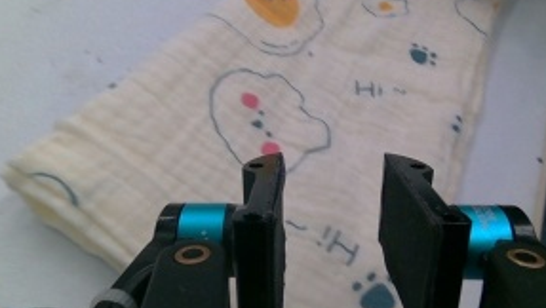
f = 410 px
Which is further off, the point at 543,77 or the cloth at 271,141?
the point at 543,77
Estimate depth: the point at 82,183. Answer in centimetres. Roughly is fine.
14 cm
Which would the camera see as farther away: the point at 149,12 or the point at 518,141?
the point at 149,12
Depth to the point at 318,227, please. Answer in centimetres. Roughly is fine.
16 cm
